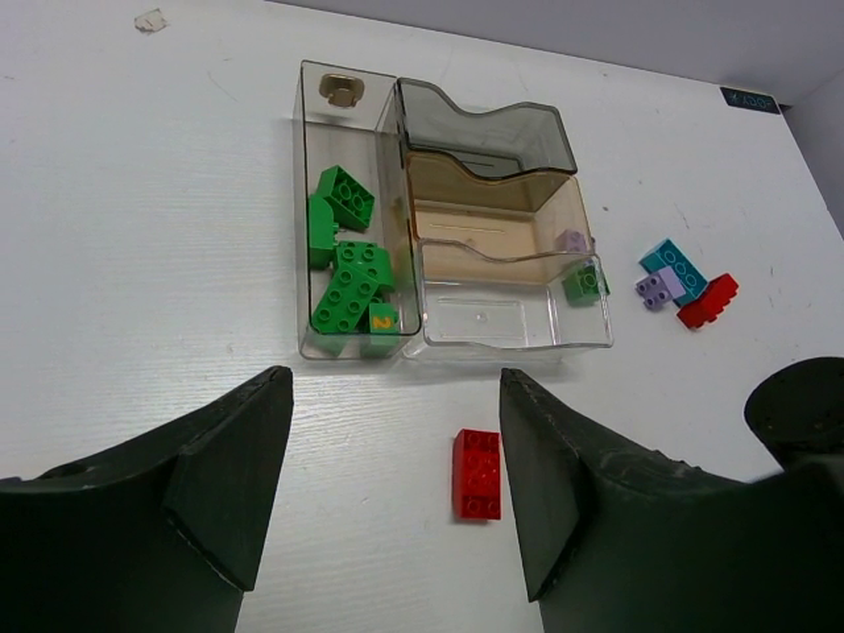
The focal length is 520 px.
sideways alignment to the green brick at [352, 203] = Left 45 mm
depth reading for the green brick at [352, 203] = 425 mm
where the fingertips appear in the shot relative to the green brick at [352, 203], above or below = Below
